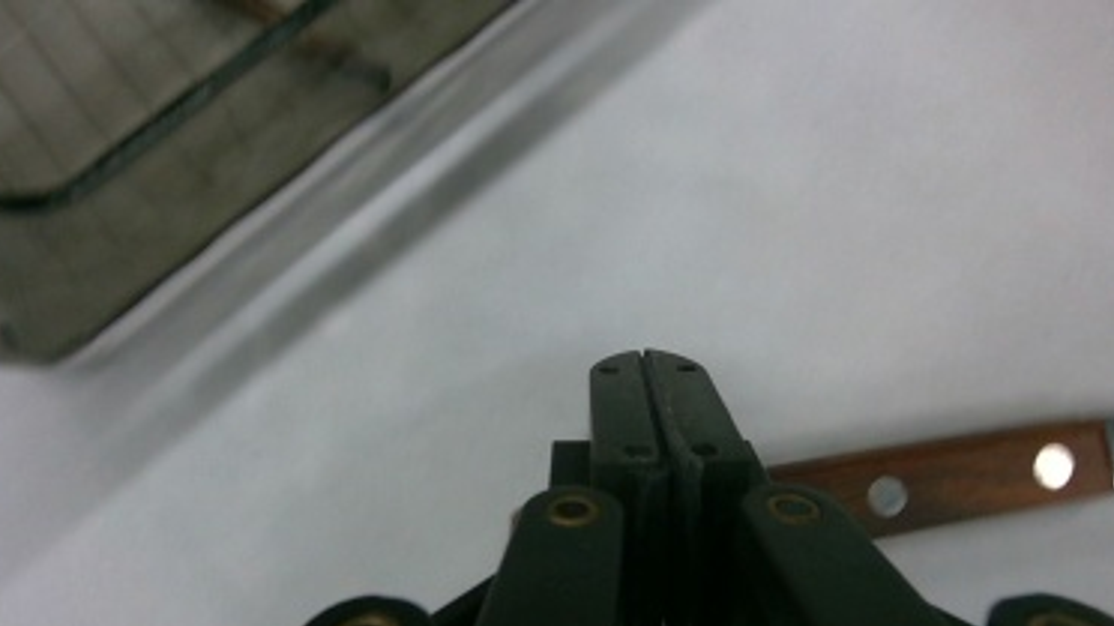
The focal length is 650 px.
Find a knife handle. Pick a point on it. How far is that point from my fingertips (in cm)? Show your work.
Where the fingertips would meet: at (644, 403), depth ≈ 11.4 cm
Knife handle: at (908, 486), depth ≈ 10.8 cm
Forward = object depth − fingertip depth = 10.8 − 11.4 = -0.6 cm
Right of the fingertips ≈ 4.4 cm
Down from the fingertips ≈ 1.4 cm
Straight-line distance = √(forward² + right² + down²) = √((-0.6)² + 4.4² + 1.4²) = 4.7 cm
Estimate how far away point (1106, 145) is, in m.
0.118
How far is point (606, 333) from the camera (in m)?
0.119
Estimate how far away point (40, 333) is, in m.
0.110
